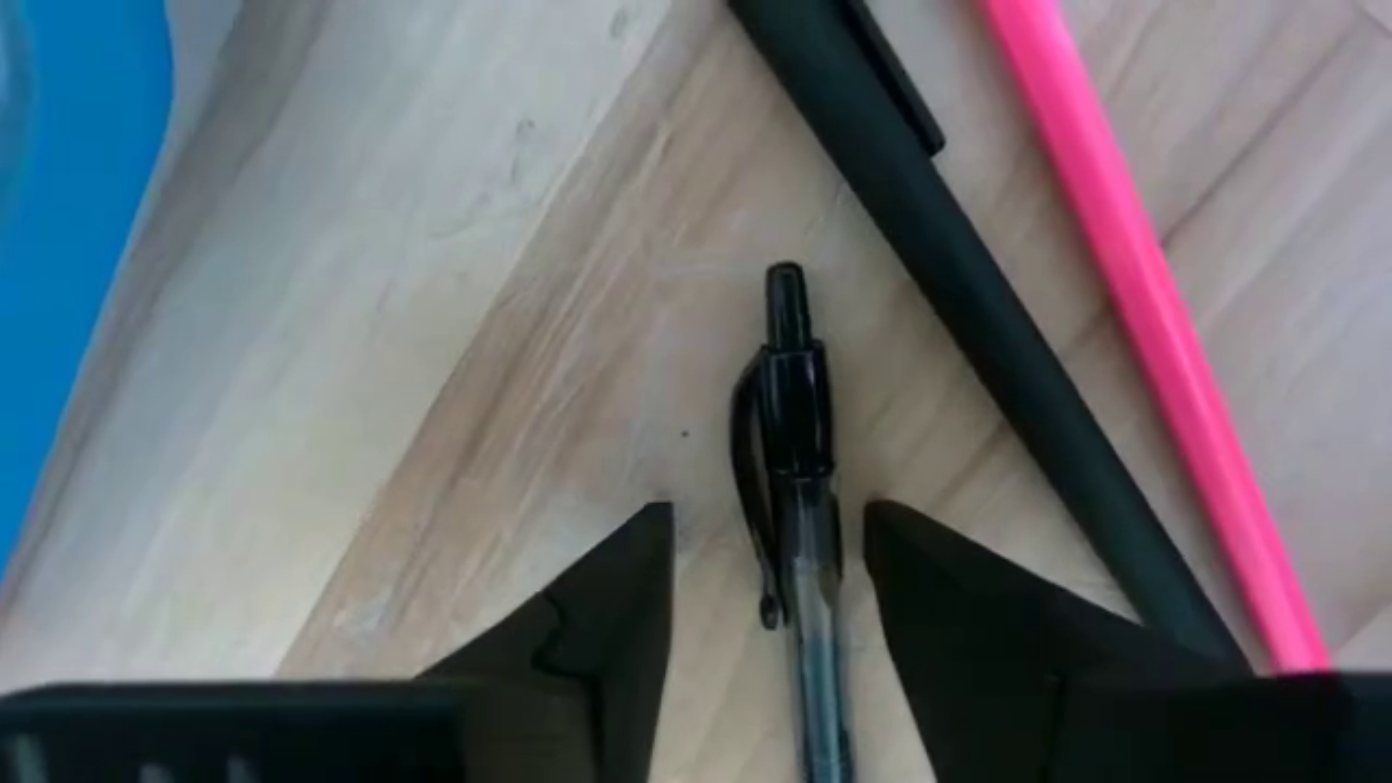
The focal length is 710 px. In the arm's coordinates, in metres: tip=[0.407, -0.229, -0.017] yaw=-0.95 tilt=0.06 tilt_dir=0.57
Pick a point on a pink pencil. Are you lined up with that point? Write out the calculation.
Pink pencil: pixel (1142, 327)
Going straight down, the gripper lands at: (766, 523)
Gap right in the image: about 0.040 m
Gap up in the image: about 0.034 m
Image right, in the arm's axes = (cos(yaw), sin(yaw)) = (cos(-0.95), sin(-0.95)) = (0.582, -0.813)
Image up, in the arm's axes = (-sin(yaw), cos(yaw)) = (0.813, 0.582)
Move = gap right * image right + gap up * image up = 0.040 * (0.582, -0.813) + 0.034 * (0.813, 0.582) = (0.051, -0.013) m
Target = tip + move = (0.407, -0.229) + (0.051, -0.013) = (0.458, -0.242) m
Distance to move = sqrt(0.051^2 + (-0.013)^2) = 0.053 m
Lined up (within 0.02 m)? 0.053 >= 0.02, so no
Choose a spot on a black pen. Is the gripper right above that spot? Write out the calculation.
Black pen: pixel (979, 307)
Going straight down, the gripper lands at: (766, 523)
Gap right in the image: about 0.022 m
Gap up in the image: about 0.036 m
Image right, in the arm's axes = (cos(yaw), sin(yaw)) = (cos(-0.95), sin(-0.95)) = (0.582, -0.813)
Image up, in the arm's axes = (-sin(yaw), cos(yaw)) = (0.813, 0.582)
Move = gap right * image right + gap up * image up = 0.022 * (0.582, -0.813) + 0.036 * (0.813, 0.582) = (0.042, 0.003) m
Target = tip + move = (0.407, -0.229) + (0.042, 0.003) = (0.449, -0.226) m
Distance to move = sqrt(0.042^2 + 0.003^2) = 0.042 m
Lined up (within 0.02 m)? 0.042 >= 0.02, so no
